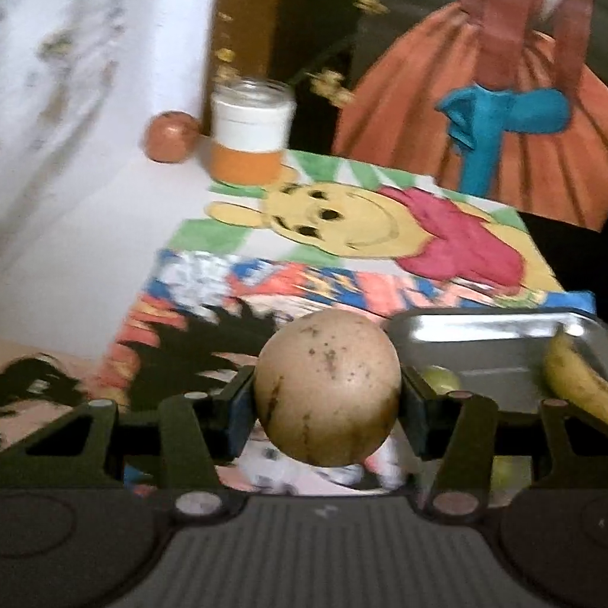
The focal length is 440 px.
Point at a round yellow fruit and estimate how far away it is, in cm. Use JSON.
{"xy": [327, 378], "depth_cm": 12.6}
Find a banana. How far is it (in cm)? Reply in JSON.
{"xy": [571, 378], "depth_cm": 26.3}
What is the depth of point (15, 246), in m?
0.298
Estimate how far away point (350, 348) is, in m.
0.132
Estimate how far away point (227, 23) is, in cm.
46.0
